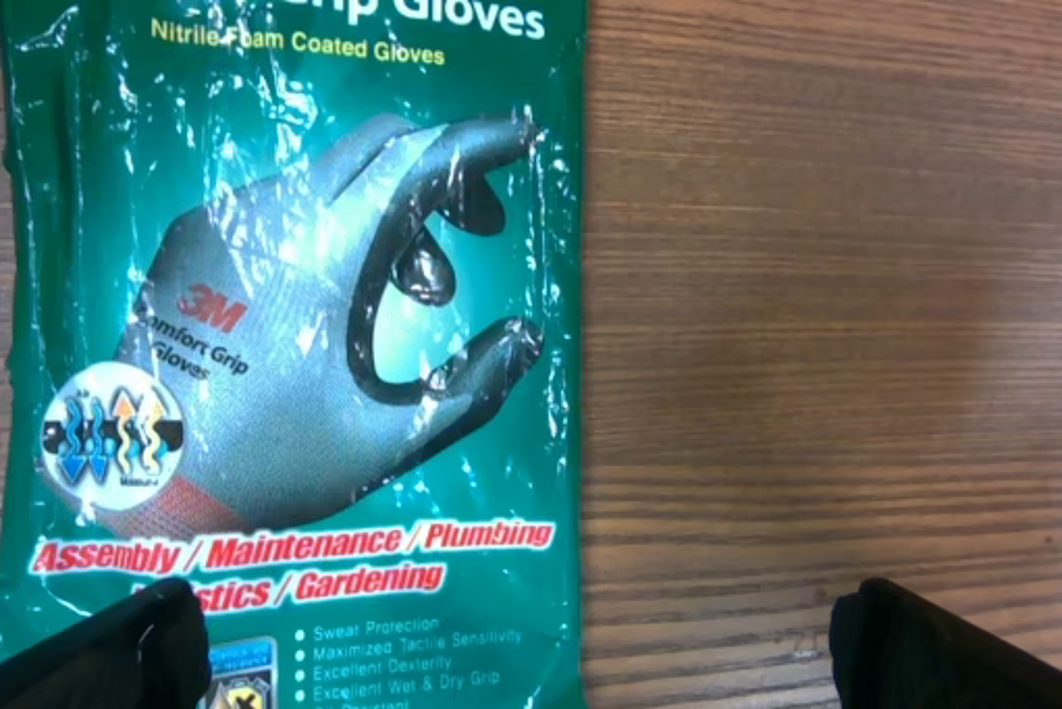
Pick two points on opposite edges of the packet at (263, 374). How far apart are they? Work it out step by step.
Real size ≈ 12.9 cm
Edges: (11, 374), (578, 374)
Apparent size = 578 - 11 = 567 px
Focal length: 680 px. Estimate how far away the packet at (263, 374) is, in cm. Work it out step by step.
Distance = focal length · real size / apparent size = 680 · 12.9 / 567 = 15.5 cm
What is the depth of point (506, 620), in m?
0.17
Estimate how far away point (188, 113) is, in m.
0.15
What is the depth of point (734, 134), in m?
0.20
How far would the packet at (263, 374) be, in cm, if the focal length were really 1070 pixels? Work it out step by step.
Distance = focal length · real size / apparent size = 1070 · 12.9 / 567 = 24.3 cm
